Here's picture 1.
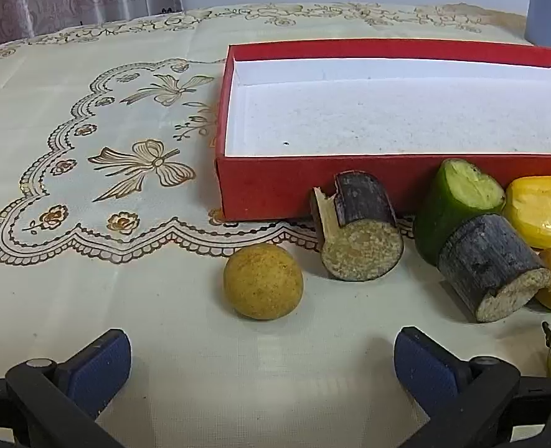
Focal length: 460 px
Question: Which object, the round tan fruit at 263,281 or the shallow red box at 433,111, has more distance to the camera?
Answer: The shallow red box

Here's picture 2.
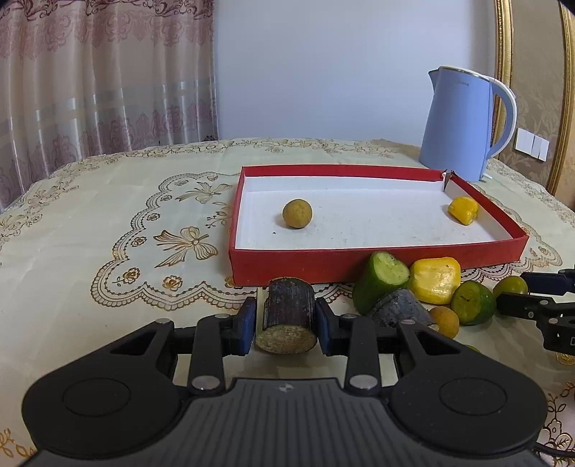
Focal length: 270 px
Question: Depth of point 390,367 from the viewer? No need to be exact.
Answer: 14 centimetres

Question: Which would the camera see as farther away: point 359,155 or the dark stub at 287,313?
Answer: Point 359,155

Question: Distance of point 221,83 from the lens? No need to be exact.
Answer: 113 centimetres

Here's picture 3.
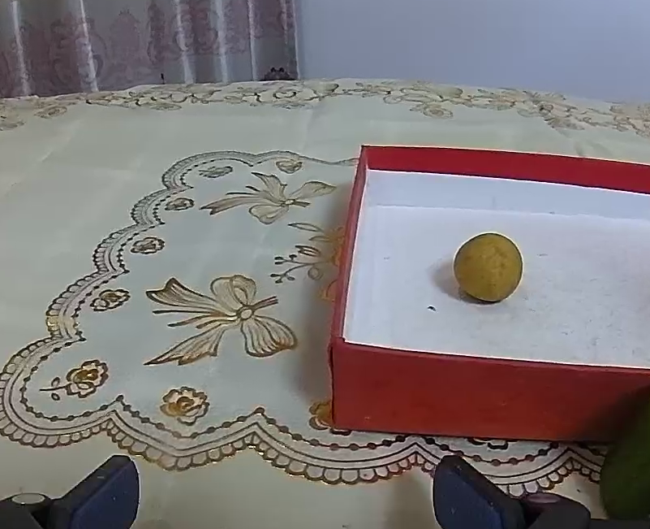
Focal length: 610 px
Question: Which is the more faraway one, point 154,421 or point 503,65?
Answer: Point 503,65

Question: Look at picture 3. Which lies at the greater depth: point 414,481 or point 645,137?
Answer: Point 645,137

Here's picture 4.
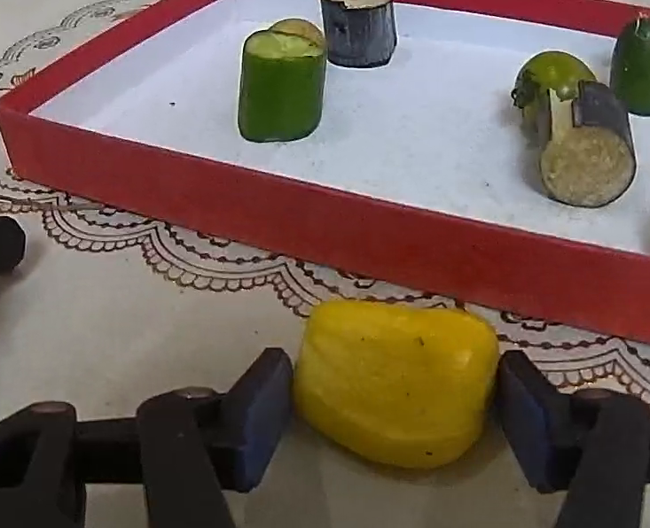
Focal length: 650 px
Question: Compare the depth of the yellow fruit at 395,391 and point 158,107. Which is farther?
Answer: Point 158,107

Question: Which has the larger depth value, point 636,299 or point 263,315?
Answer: Point 263,315

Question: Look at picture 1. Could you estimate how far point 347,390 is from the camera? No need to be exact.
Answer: 15 centimetres

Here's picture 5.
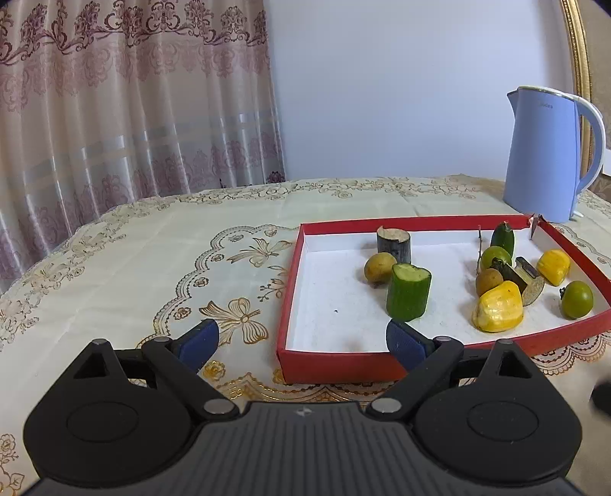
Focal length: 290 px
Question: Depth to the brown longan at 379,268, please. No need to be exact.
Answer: 24 centimetres

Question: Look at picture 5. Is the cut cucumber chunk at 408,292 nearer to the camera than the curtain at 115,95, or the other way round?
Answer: The cut cucumber chunk

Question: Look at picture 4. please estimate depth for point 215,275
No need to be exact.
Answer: 21 centimetres

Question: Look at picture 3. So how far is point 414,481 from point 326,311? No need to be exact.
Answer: 9 centimetres

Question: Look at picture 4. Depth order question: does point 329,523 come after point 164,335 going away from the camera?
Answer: No

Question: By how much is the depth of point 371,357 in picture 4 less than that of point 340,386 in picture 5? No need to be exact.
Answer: 4 centimetres

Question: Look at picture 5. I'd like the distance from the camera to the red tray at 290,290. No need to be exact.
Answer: 22 centimetres

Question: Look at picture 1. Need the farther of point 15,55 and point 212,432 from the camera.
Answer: Point 15,55

